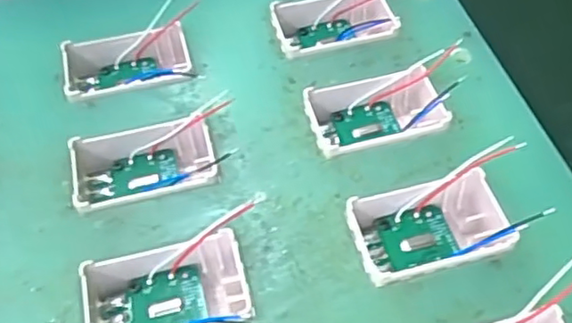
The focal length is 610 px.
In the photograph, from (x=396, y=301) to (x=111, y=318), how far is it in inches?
2.25

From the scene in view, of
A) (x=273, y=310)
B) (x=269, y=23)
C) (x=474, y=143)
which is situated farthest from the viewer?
(x=269, y=23)

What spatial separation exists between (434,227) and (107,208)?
71mm

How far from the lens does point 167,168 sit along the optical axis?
0.14 m

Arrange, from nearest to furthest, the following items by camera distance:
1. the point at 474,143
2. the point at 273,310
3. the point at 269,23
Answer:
the point at 273,310 < the point at 474,143 < the point at 269,23

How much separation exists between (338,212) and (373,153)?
1.8cm

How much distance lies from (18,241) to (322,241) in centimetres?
6.3

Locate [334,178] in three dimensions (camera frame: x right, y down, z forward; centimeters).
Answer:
(1.1, 0.4, 13.5)

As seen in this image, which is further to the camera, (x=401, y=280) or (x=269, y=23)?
(x=269, y=23)

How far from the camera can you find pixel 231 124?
14.3 cm

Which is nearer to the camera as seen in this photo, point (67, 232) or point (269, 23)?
point (67, 232)

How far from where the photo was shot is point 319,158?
13.8 centimetres

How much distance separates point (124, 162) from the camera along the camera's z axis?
147mm

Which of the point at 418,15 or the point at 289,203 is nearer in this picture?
the point at 289,203

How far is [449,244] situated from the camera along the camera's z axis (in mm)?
133

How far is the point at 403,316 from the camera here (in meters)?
0.12

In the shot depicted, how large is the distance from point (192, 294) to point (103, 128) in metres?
0.04

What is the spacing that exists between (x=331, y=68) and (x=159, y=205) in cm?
5.5

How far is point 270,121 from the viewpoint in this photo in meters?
0.14

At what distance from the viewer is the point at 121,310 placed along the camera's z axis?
0.12 m

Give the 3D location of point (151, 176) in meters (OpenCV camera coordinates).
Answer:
(-0.032, 0.003, 0.144)

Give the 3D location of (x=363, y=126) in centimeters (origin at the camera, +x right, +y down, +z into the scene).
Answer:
(1.9, -0.9, 15.2)

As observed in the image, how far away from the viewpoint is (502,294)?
0.386 feet
